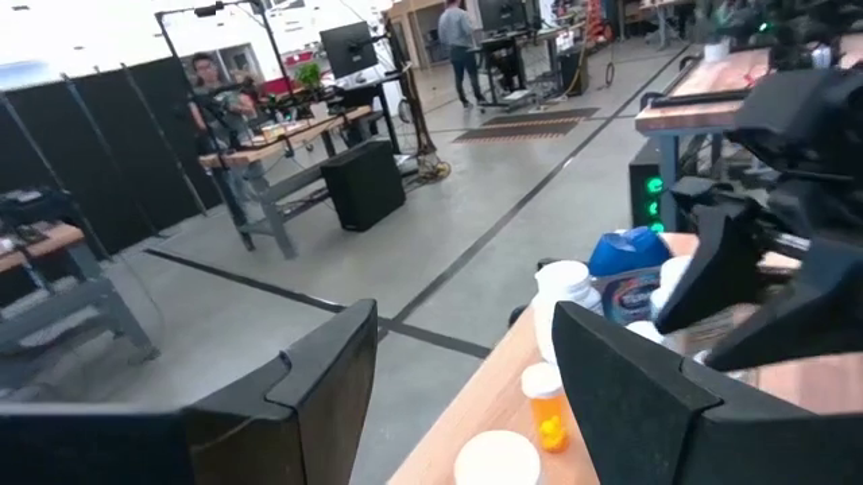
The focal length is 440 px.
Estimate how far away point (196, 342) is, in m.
2.536
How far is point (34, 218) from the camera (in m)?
2.293
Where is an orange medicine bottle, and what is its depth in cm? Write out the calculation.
Position in the image: (541, 376)
Edge pixels: (536, 364), (560, 451)
Size in the image = √((560 − 536)² + (451 − 364)²) = 90 px
Real size ≈ 6.4 cm
Distance from the camera = focal length × real size ÷ size in the image = 440 × 6.4 ÷ 90 = 31.3 cm
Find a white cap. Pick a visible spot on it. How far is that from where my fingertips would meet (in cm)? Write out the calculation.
Where the fingertips would meet: at (474, 322), depth ≈ 11.0 cm
White cap: at (499, 457), depth ≈ 23.6 cm
Forward = object depth − fingertip depth = 23.6 − 11.0 = 12.6 cm
Right of the fingertips ≈ 2.5 cm
Down from the fingertips ≈ 9.6 cm
Distance = √(forward² + right² + down²) = √(12.6² + 2.5² + 9.6²) = 16.0 cm
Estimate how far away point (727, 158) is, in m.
2.350
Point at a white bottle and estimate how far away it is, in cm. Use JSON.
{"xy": [564, 275], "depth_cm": 35.1}
